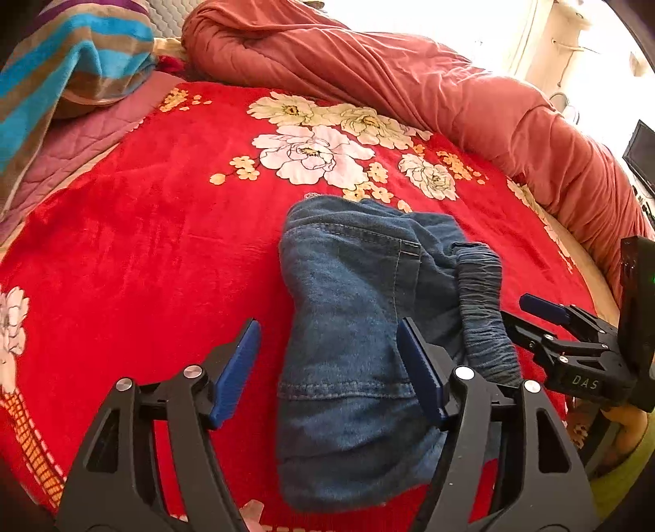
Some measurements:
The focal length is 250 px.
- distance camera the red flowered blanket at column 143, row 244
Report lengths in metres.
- 0.167 m
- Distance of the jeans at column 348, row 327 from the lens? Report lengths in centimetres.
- 11.4 cm
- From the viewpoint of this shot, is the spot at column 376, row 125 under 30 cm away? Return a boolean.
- False
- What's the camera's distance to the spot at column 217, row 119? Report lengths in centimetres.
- 32.2 cm
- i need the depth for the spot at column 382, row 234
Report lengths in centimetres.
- 15.1 cm
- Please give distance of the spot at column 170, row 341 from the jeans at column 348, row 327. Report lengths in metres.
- 0.111 m
